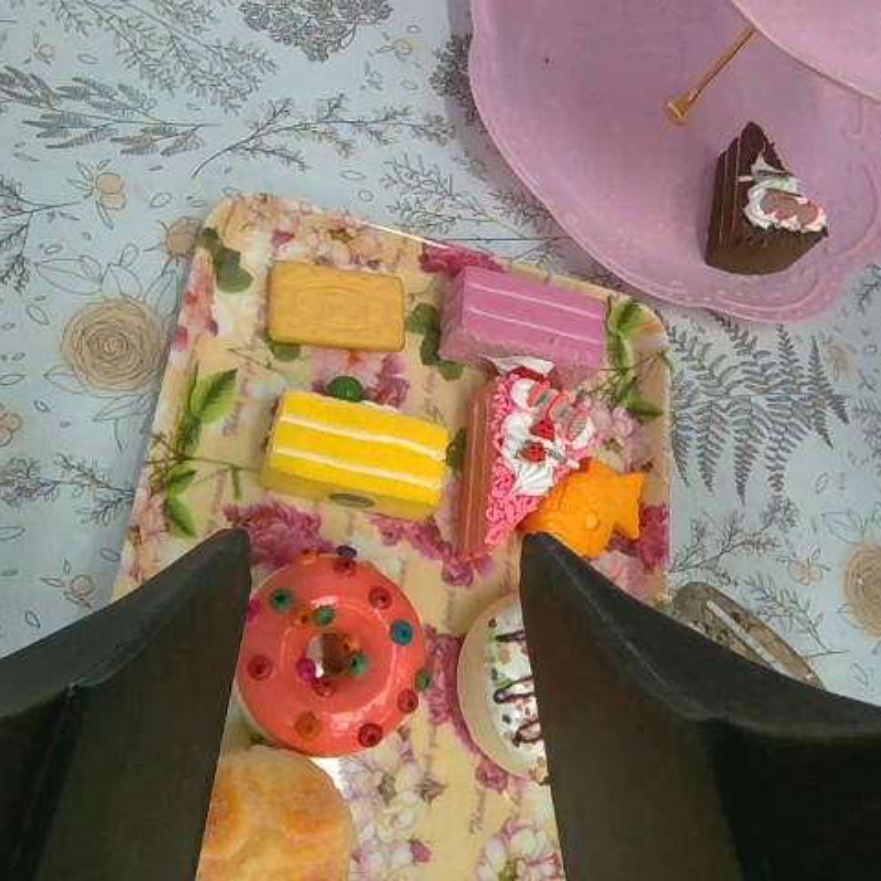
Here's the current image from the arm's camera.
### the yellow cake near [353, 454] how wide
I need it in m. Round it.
About 0.04 metres

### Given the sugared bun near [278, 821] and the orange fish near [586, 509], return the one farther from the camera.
The orange fish

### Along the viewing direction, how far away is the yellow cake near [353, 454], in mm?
About 285 millimetres

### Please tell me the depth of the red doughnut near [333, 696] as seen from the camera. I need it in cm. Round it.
About 26 centimetres

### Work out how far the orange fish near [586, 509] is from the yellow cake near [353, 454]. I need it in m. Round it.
About 0.10 metres

